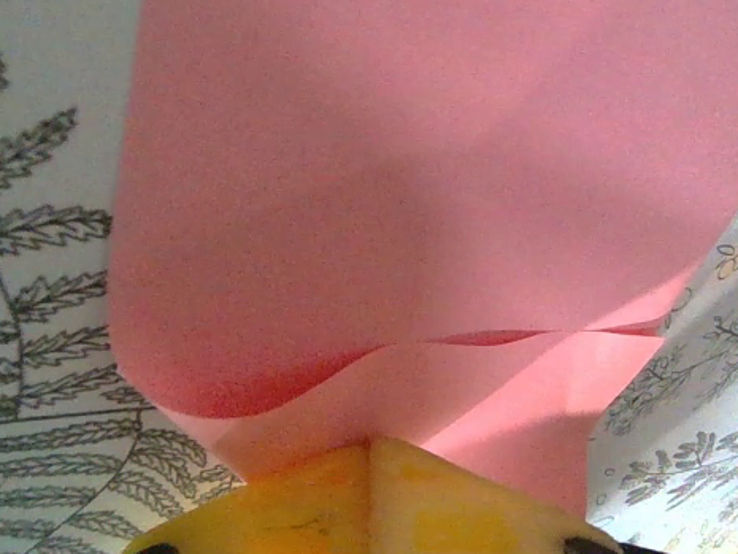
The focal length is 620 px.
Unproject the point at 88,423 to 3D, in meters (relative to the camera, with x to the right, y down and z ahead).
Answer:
(-0.029, 0.015, 0.065)

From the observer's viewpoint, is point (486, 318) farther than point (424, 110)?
Yes

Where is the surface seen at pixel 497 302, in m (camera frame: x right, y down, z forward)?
(0.019, 0.004, 0.090)

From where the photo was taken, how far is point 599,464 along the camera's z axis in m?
0.146

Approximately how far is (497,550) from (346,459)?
0.077 feet

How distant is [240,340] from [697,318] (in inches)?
4.05

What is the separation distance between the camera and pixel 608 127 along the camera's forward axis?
0.271 feet

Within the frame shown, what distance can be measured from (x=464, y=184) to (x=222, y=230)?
3.0cm

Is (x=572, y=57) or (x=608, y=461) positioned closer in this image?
(x=572, y=57)

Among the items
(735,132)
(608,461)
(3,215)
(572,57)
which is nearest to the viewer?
(3,215)

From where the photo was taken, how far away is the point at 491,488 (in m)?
0.076

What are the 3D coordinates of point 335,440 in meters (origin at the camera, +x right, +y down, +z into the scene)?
(-0.005, 0.023, 0.089)

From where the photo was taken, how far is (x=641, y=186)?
94 millimetres

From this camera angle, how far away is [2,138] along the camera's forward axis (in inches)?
1.81

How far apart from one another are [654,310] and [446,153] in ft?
0.218

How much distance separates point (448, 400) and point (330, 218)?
42mm

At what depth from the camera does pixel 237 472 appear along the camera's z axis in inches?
3.19

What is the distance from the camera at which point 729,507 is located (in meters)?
0.240

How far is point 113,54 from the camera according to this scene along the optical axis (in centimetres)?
4.7

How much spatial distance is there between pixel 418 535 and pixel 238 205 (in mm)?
43

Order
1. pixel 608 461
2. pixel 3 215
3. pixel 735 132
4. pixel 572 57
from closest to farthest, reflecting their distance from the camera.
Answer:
1. pixel 3 215
2. pixel 572 57
3. pixel 735 132
4. pixel 608 461

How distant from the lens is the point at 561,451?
0.126 meters
